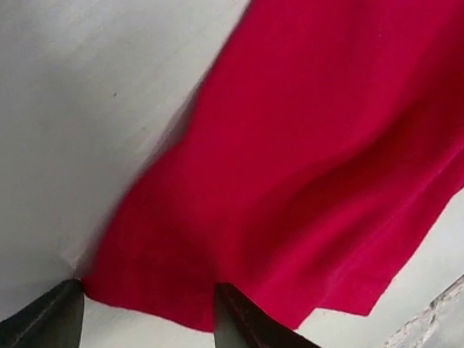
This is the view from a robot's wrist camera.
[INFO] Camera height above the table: 100 mm
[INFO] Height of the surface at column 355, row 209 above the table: 22 mm
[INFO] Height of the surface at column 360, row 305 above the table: 23 mm
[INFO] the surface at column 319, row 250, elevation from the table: 20 mm
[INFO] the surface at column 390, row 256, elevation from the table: 20 mm
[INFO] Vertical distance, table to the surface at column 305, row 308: 24 mm
